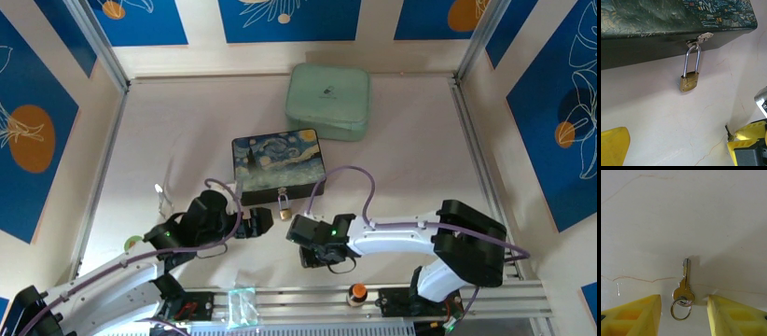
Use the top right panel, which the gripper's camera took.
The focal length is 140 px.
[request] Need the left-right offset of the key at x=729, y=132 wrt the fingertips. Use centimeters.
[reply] Close to 6.1 cm right.
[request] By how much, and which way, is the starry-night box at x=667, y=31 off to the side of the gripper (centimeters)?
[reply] Maybe 2.6 cm left.
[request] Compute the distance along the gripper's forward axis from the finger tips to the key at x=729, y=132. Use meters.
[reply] About 0.117 m.
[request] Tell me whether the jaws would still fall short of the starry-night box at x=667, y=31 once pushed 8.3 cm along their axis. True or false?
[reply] False
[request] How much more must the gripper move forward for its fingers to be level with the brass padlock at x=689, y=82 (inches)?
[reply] It's 4.4 in.
